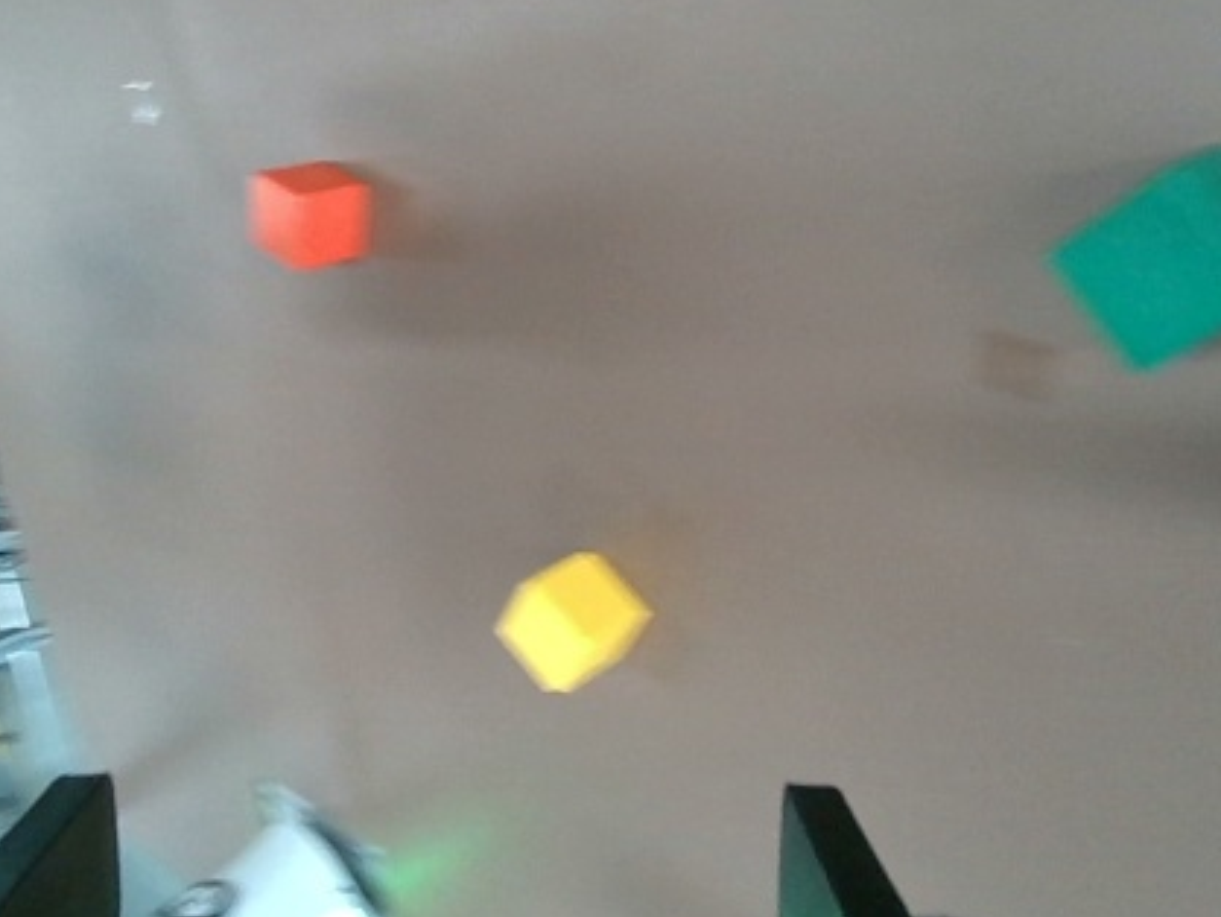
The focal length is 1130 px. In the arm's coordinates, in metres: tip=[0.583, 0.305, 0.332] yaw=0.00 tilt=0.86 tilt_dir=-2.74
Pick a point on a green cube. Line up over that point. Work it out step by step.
Green cube: pixel (1184, 261)
Where the gripper would land: (1174, 327)
Offset right in the image ≈ -0.001 m
Offset up in the image ≈ 0.021 m
Image right, in the arm's axes = (cos(yaw), sin(yaw)) = (cos(0.00), sin(0.00)) = (1.000, 0.000)
Image up, in the arm's axes = (-sin(yaw), cos(yaw)) = (0.000, 1.000)
Move = offset right × image right + offset up × image up = -0.001 × (1.000, 0.000) + 0.021 × (0.000, 1.000) = (-0.001, 0.021) m
Goal = tip + move = (0.583, 0.305) + (-0.001, 0.021) = (0.582, 0.326) m
Length of the move = √((-0.001)² + 0.021²) = 0.021 m
Lined up to begin with (within 0.02 m)? 0.021 ≥ 0.02, so no
